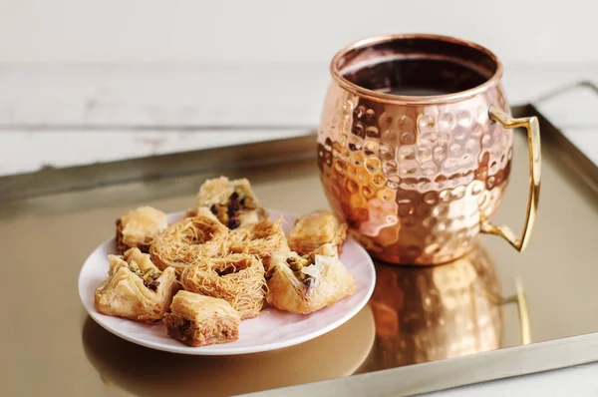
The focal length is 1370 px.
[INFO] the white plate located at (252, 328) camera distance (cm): 67
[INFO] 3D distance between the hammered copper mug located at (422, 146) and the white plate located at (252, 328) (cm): 12
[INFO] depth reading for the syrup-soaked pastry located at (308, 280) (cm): 67
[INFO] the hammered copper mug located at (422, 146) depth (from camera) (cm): 69
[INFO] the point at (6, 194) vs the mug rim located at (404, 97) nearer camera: mug rim located at (404, 97)
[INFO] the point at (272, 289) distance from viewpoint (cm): 68
